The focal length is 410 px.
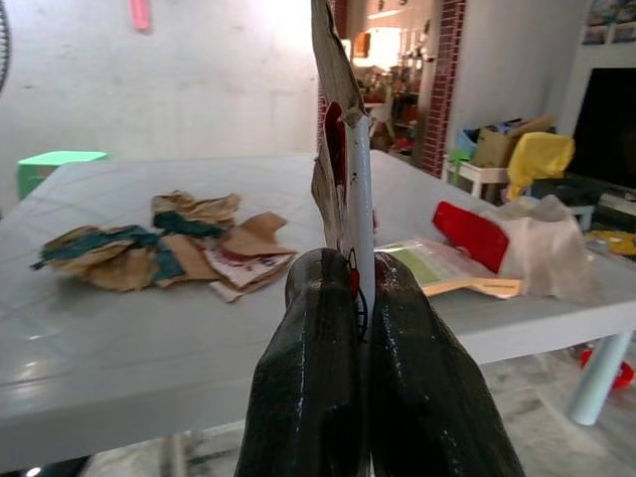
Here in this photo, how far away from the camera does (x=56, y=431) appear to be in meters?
0.265

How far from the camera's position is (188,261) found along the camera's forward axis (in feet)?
1.385

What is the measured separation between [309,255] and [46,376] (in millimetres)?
296

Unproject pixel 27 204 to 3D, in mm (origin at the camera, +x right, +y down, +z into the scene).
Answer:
(-482, -56, 682)

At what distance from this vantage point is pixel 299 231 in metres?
0.552

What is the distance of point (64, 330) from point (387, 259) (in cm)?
35.2

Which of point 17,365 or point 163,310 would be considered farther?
point 163,310

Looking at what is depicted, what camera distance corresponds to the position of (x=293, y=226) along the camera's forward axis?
57.1cm

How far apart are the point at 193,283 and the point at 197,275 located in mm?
12

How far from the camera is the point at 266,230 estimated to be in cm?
51.9

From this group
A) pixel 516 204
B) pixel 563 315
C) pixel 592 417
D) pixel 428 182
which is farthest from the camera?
pixel 592 417

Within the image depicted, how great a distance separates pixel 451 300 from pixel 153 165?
75.2cm

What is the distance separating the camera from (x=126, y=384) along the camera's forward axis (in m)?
0.284

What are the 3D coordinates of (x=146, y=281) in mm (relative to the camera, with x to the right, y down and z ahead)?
(-171, 43, 409)

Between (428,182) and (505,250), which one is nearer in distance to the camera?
(505,250)

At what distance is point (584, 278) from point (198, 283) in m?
0.385

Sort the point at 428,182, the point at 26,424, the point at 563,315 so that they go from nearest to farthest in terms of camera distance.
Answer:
the point at 26,424 < the point at 563,315 < the point at 428,182

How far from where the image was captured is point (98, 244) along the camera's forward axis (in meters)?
0.425

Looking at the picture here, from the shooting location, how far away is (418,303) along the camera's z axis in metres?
0.070

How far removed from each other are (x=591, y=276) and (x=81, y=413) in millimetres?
454

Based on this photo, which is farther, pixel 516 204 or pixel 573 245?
pixel 516 204

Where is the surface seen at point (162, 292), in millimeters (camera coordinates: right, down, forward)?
(-151, 52, 400)

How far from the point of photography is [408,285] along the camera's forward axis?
7.4 cm
